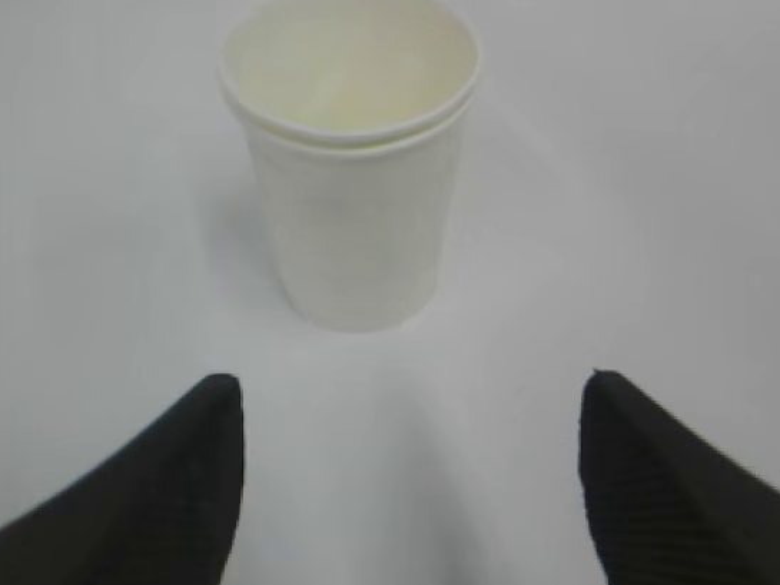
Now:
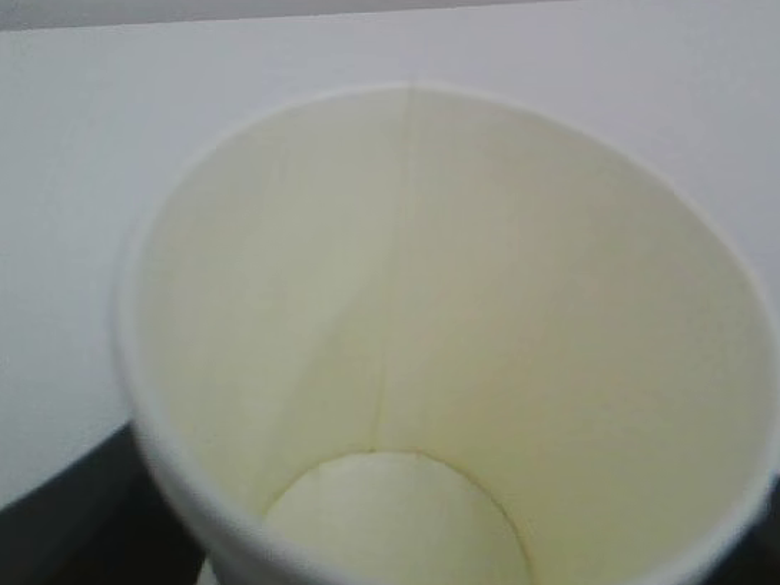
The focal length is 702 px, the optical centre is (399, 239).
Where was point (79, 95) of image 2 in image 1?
[151, 26]
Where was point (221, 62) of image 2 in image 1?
out of view
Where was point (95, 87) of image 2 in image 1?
[161, 20]
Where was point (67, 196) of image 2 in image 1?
[156, 89]
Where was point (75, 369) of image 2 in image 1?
[178, 179]
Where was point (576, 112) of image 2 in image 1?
[507, 12]
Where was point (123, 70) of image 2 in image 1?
[178, 7]
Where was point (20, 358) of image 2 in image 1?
[146, 175]
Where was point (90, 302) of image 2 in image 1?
[181, 146]
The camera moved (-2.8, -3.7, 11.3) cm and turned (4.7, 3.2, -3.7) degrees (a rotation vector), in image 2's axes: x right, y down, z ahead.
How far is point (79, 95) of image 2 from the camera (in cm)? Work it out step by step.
Same point in image 1: (151, 26)
Lens distortion: small
With the camera's turn undone = (151, 26) rotated by (-4.7, -3.2, 3.7) degrees = (125, 67)
Parallax in x = 125 - 79 = 46 px
Pixels from centre = 125 - 399 = -274 px
Depth = (focal length * move right - pixels from centre * move ahead) / parallax = (702 * (-2.8) - (-274) * 11.3) / 46 = (-1965.6 - (-3096.2)) / 46 = 1130.6 / 46 = 24.6 cm
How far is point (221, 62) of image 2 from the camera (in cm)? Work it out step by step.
Same point in image 1: out of view, so can't triangulate
Depth by eye ~ 28.4 cm
